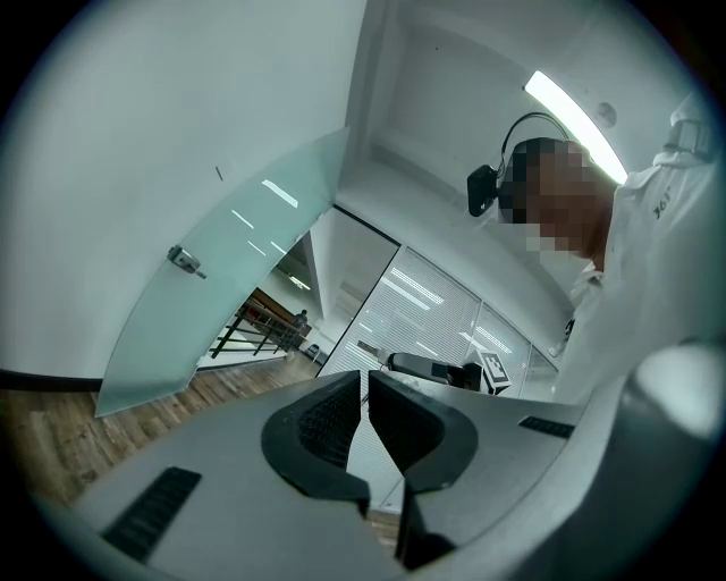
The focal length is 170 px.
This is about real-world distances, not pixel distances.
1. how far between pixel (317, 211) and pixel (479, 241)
2.07 m.
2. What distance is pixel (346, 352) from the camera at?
1.32 m.
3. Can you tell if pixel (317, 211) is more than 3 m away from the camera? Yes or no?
No.
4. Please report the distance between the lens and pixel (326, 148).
1.00 m.
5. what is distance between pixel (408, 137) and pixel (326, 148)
1.24 m.
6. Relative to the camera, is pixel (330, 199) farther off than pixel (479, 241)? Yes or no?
No.
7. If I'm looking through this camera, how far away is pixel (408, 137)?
1.57 m.
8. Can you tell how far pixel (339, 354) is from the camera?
1.30 m.
